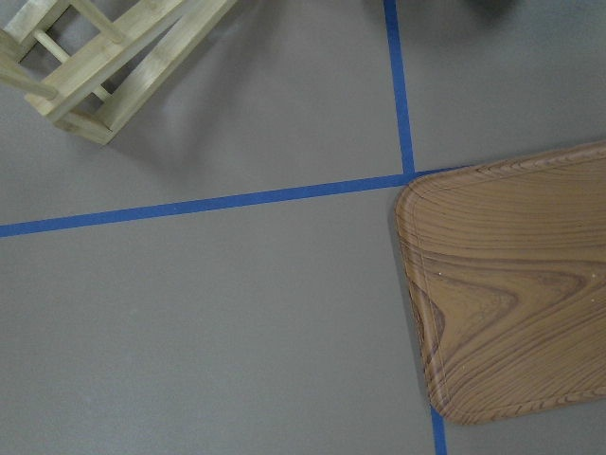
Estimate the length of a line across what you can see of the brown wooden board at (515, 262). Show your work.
Real size ≈ 21.4 cm
Edge pixels: (497, 162), (543, 409)
Apparent size = √((543 - 497)² + (409 - 162)²) = 251 px
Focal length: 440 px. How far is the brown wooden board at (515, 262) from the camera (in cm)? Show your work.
Depth = focal length × real size / apparent size = 440 × 21.4 / 251 = 37.5 cm
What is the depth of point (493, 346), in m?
0.373
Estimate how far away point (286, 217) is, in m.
0.381
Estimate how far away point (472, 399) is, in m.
0.375
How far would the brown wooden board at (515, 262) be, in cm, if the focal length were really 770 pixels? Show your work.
Depth = focal length × real size / apparent size = 770 × 21.4 / 251 = 65.6 cm
